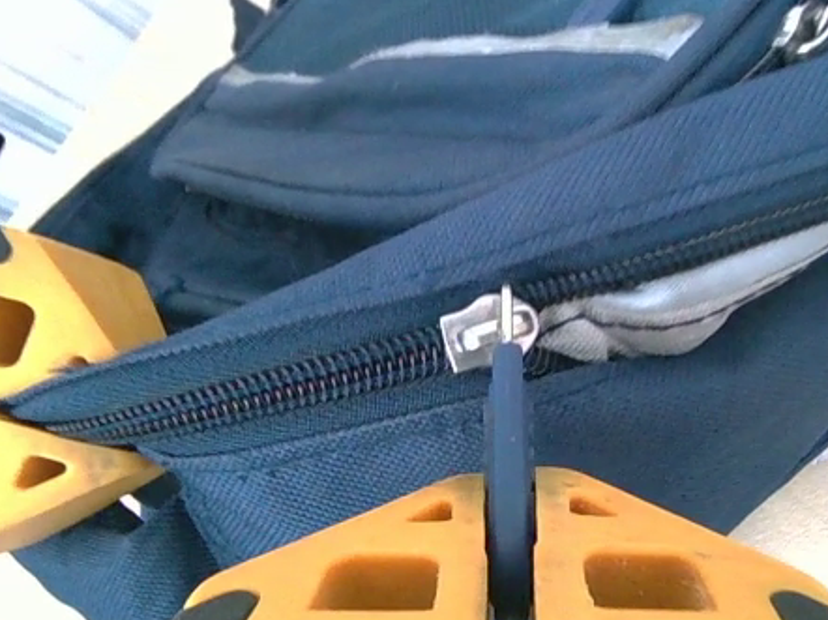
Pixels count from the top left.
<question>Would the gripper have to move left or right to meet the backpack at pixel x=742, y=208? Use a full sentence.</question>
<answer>The backpack at pixel x=742, y=208 is positioned to the gripper's right.</answer>
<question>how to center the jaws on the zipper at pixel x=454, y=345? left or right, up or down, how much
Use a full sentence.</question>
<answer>For a straight-on approach to the zipper at pixel x=454, y=345, shift the end effector 10 millimetres left and 17 millimetres up.</answer>
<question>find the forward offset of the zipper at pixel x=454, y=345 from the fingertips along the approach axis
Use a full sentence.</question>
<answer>Moving straight along its axis, the tool tip reaches the level of the zipper at pixel x=454, y=345 after 16 millimetres.</answer>
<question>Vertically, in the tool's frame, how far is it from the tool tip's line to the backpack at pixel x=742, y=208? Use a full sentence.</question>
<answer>Aligning the fingers with the backpack at pixel x=742, y=208, as seen in the wrist camera, takes a vertical move of 34 millimetres up.</answer>
